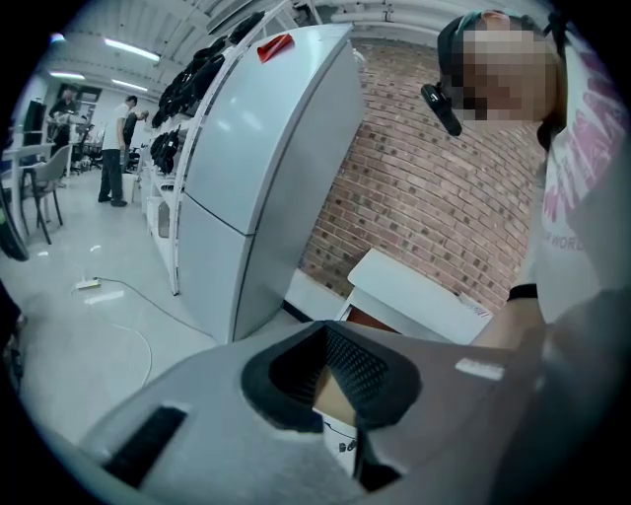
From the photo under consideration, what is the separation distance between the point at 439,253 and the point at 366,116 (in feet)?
3.254

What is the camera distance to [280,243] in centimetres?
66.9

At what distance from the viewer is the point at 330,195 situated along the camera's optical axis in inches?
37.43

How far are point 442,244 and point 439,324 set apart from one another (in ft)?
1.987

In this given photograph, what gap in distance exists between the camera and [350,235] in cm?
93.0

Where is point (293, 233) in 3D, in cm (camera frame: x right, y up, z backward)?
(-12.5, 7.7, -73.4)

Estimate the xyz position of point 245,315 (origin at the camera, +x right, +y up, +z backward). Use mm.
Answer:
(-356, -323, -645)

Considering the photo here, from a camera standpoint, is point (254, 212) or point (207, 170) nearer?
point (254, 212)

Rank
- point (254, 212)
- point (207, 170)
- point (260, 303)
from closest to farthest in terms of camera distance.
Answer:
point (254, 212), point (207, 170), point (260, 303)

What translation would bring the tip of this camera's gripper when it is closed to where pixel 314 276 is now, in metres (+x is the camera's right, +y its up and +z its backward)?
(-0.041, -0.151, -0.959)

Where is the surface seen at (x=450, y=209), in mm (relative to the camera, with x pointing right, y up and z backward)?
(749, 222, -674)

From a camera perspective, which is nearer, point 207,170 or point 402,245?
point 207,170

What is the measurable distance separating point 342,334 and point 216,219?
0.579 m

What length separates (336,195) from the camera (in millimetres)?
935

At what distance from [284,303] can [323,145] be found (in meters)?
1.076

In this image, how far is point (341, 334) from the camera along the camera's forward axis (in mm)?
87

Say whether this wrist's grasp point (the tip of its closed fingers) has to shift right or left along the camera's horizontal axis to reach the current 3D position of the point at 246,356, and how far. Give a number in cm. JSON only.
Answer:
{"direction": "left", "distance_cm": 4.4}

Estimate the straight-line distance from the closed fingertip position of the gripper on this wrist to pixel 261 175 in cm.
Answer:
41.8

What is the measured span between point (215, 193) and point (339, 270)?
815 mm

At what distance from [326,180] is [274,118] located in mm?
468

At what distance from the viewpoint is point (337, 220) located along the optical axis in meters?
0.952

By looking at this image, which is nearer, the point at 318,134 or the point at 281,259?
the point at 318,134

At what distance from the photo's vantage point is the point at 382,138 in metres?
0.770

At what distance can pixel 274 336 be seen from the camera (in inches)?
3.25

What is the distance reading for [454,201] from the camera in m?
0.658

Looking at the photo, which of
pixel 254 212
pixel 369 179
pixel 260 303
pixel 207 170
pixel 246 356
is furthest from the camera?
pixel 369 179

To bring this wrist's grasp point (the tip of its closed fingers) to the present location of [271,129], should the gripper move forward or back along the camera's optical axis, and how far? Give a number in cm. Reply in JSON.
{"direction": "forward", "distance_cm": 24.3}
